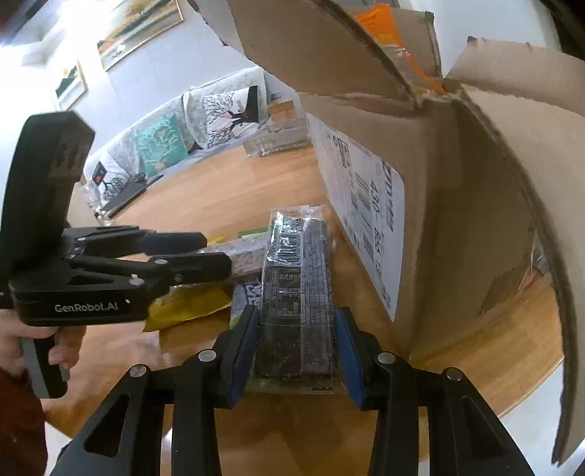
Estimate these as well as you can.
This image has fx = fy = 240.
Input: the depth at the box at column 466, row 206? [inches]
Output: That's 1.7 inches.
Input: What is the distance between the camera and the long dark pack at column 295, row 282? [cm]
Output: The long dark pack at column 295, row 282 sits about 13.9 centimetres away.
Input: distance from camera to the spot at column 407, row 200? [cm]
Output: 5.4 centimetres.
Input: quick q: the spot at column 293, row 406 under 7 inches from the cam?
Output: yes
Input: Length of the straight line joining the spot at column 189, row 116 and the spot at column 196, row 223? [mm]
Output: Roughly 1565 millimetres in a straight line.
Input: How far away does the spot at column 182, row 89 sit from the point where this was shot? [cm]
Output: Approximately 142.3 centimetres.
